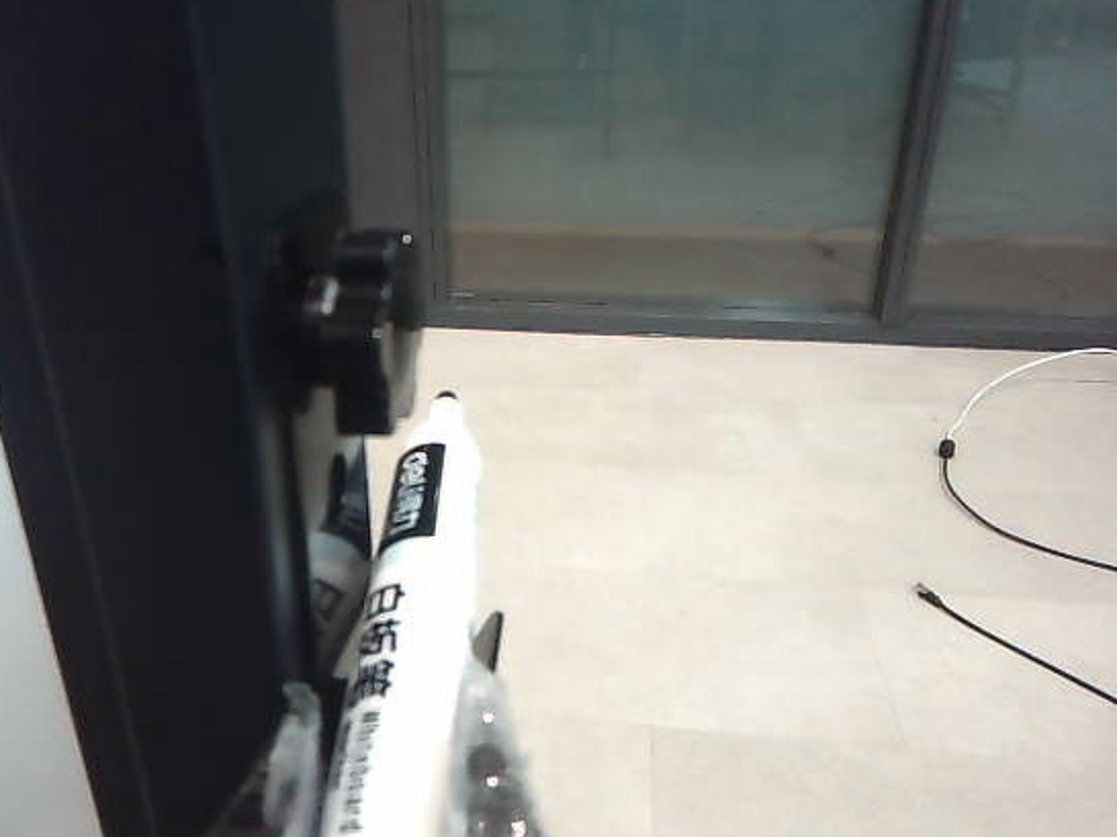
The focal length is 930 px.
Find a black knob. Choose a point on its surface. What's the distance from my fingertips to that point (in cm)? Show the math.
Where the fingertips would meet: pixel (387, 723), depth ≈ 9.6 cm
Black knob: pixel (365, 312), depth ≈ 9.7 cm
Ahead = object depth - fingertip depth = 9.7 - 9.6 = 0.1 cm
Right of the fingertips ≈ -0.2 cm
Down from the fingertips ≈ -4.2 cm
Distance = √(ahead² + right² + down²) = √(0.1² + (-0.2)² + (-4.2)²) = 4.2 cm
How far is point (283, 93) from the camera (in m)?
0.094
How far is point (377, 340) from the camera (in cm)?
9.6
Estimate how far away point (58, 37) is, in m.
0.077
